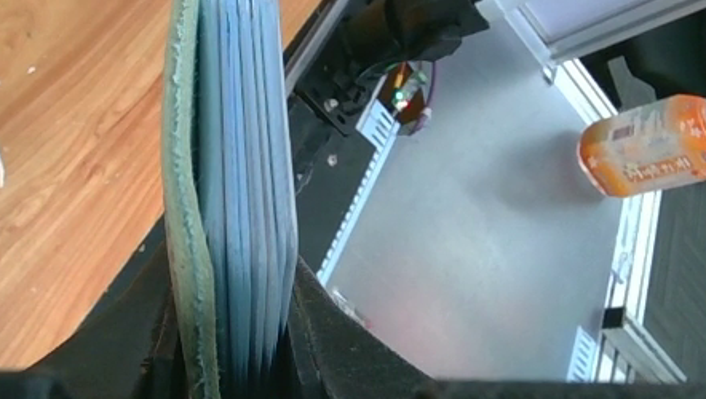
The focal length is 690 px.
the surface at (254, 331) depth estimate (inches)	4
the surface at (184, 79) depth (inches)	4
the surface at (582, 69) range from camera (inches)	41
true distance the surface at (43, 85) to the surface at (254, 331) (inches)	16
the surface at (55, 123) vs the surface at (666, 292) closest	surface at (55, 123)
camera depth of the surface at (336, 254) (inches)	24
